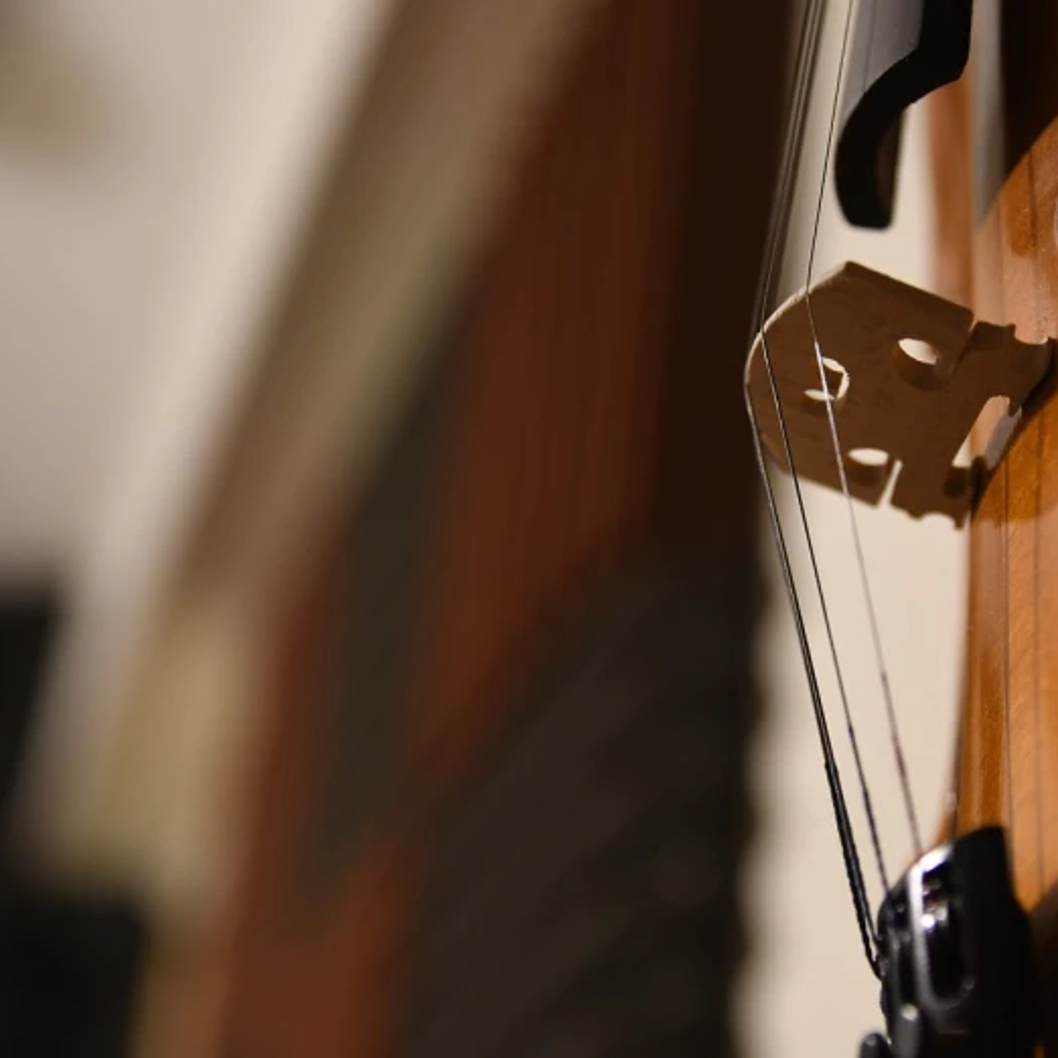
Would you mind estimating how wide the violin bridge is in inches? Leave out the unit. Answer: 1.4
